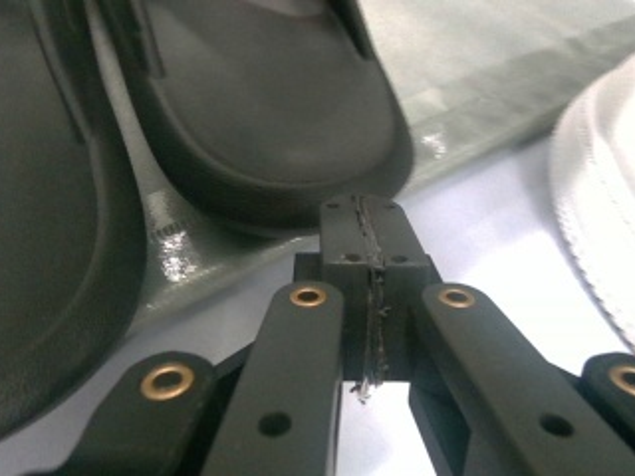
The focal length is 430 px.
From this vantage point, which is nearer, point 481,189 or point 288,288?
point 288,288

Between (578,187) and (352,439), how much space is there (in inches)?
4.44

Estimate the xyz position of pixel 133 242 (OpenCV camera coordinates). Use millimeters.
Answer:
(-47, 1, 112)

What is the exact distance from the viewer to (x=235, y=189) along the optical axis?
0.389ft

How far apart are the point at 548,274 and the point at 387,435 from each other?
8.3 centimetres

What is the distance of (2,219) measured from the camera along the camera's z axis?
11.0cm

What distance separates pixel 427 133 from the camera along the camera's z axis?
7.12 inches

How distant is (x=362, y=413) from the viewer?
12.1cm

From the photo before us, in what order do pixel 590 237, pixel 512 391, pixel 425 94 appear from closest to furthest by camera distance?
pixel 512 391 < pixel 590 237 < pixel 425 94

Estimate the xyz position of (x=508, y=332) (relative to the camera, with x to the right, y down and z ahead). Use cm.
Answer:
(3.0, 1.5, 6.6)

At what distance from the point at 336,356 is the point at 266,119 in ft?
0.298

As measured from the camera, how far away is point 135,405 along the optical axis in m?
0.056

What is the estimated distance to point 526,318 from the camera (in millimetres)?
142

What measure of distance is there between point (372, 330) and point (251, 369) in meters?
0.031

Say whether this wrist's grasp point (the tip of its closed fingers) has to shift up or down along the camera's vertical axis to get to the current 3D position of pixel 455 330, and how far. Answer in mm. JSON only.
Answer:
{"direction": "down", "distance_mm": 19}

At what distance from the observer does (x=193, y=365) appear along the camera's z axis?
63 mm

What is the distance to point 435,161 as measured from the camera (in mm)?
171

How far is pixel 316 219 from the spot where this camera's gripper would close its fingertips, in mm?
18

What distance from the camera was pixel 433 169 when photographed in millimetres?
168

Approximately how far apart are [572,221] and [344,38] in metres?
0.109

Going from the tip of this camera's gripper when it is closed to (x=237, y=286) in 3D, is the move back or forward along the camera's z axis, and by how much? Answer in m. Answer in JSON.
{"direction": "forward", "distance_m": 0.033}

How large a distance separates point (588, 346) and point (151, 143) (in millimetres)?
154

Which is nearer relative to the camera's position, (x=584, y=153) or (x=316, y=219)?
(x=316, y=219)

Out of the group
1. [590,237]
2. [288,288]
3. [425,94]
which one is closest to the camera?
[288,288]

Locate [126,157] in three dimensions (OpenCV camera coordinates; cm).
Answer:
(-5.7, -2.4, 12.9)

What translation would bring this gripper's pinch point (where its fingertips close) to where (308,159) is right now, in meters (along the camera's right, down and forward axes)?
(-0.010, -0.018, 0.018)
